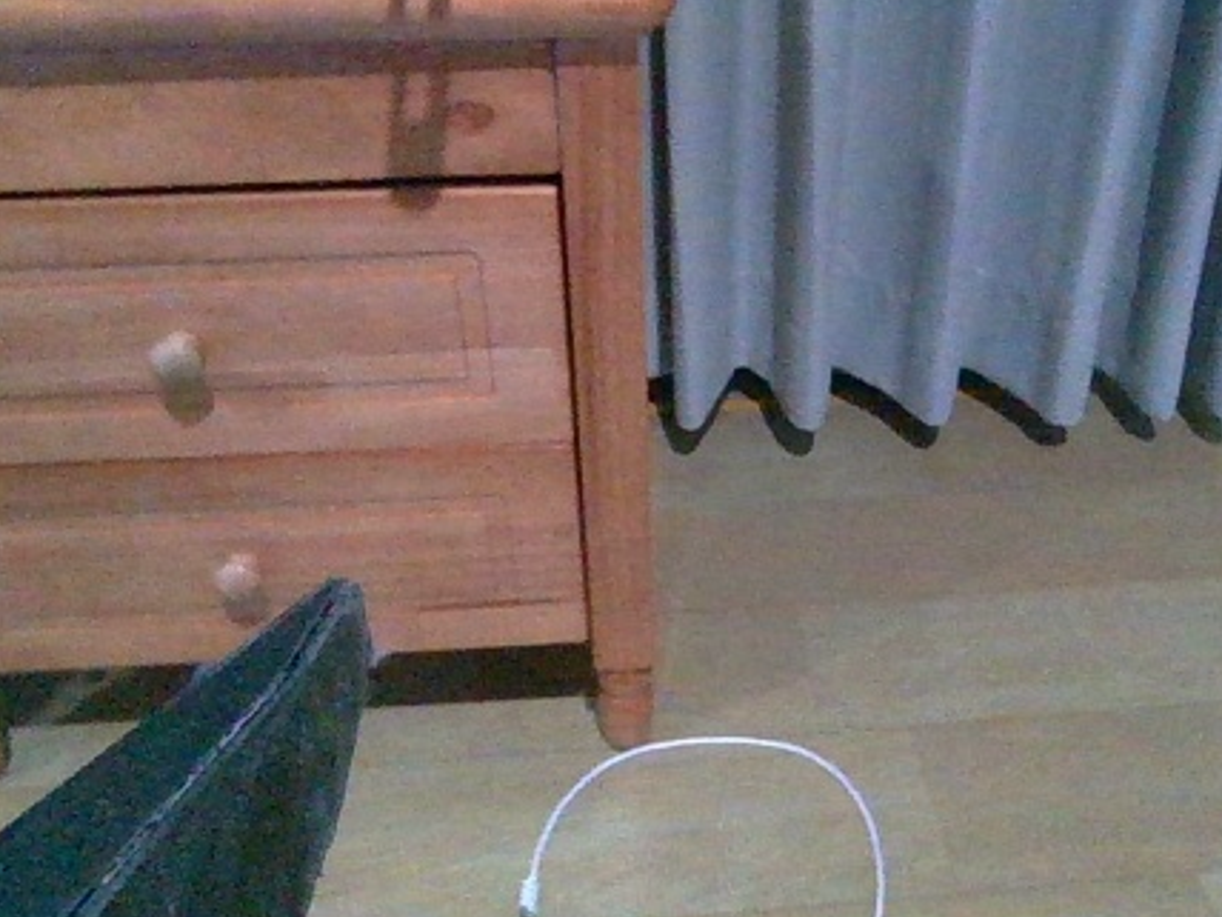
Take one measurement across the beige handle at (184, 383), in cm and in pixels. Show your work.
Physical size: about 4.3 cm
Edges: (168, 335), (196, 419)
Size in pixels = sqrt((196 - 168)^2 + (419 - 335)^2) = 89 px
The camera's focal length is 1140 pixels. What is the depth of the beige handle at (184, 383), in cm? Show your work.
Distance = focal length * physical size / size in pixels = 1140 * 4.3 / 89 = 55.1 cm
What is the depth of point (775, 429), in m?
1.150
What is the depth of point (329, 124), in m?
0.524
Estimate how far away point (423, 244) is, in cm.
55.5
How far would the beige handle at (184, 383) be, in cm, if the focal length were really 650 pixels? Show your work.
Distance = focal length * physical size / size in pixels = 650 * 4.3 / 89 = 31.4 cm
